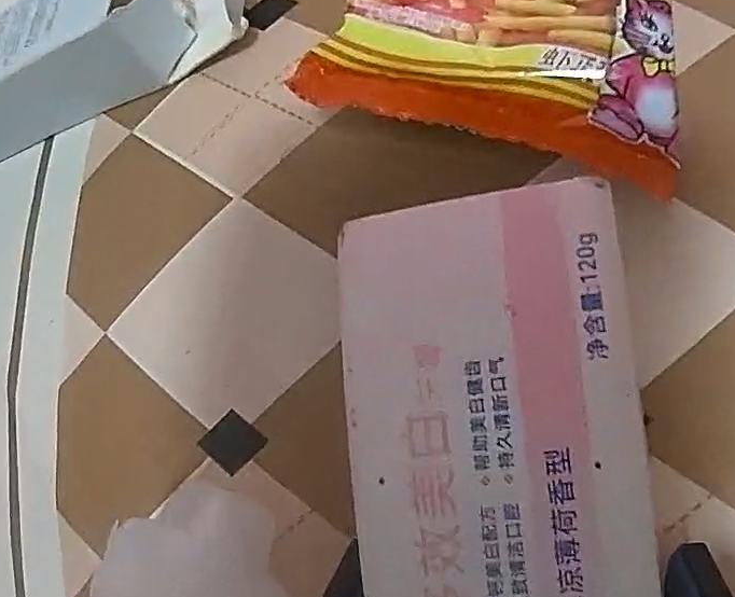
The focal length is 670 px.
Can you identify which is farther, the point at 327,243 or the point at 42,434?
the point at 42,434

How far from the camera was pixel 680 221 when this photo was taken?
12.1 cm

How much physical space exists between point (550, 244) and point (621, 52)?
4.7 cm

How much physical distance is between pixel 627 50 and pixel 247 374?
10.3cm

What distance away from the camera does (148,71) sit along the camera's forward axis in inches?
6.94

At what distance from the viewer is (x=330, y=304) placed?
14.4 centimetres

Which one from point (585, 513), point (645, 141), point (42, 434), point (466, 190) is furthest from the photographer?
point (42, 434)

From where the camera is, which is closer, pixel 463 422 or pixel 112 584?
pixel 463 422

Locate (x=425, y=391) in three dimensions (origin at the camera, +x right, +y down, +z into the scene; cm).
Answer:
(0.8, 1.3, 9.4)

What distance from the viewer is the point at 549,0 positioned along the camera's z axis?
4.89 inches

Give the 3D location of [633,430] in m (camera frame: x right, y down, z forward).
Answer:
(0.035, 0.017, 0.083)

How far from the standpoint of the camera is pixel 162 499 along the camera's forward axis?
0.488 feet

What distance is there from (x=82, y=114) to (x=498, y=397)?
0.538 ft

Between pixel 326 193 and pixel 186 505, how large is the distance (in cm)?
7.8

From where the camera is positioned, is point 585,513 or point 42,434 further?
point 42,434

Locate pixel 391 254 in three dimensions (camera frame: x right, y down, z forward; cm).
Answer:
(0.4, -0.7, 10.2)

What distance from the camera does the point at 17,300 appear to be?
0.607 ft

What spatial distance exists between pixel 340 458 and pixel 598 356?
6.6 centimetres

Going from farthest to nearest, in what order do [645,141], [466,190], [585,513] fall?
[466,190]
[645,141]
[585,513]

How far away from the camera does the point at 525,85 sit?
0.397ft

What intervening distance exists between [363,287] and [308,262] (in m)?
0.05

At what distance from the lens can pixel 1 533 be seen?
0.553 ft

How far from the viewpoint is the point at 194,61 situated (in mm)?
177
